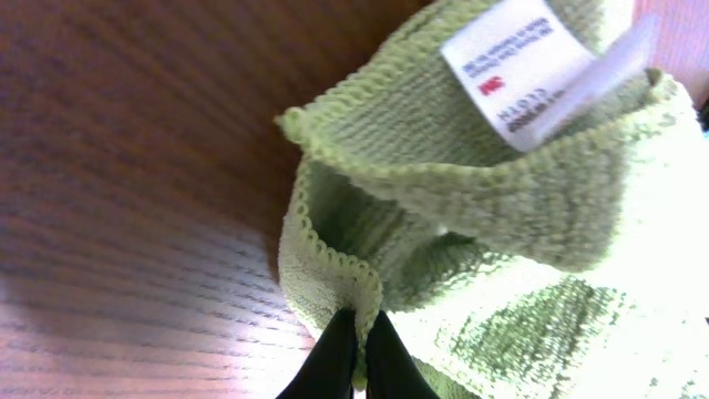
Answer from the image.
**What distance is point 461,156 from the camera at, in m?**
about 0.079 meters

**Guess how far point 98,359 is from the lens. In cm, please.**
about 7.7 centimeters

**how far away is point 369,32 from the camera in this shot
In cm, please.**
about 7.6 centimeters

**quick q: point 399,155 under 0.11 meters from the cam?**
yes

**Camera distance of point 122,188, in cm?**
about 6.3 centimeters

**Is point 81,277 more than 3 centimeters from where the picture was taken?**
yes

